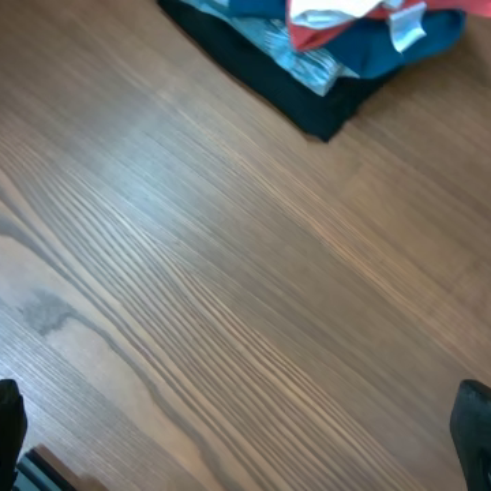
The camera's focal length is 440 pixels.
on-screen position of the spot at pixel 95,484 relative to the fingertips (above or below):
Below.
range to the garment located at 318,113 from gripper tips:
43.9 centimetres.
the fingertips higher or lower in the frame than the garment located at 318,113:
Lower.
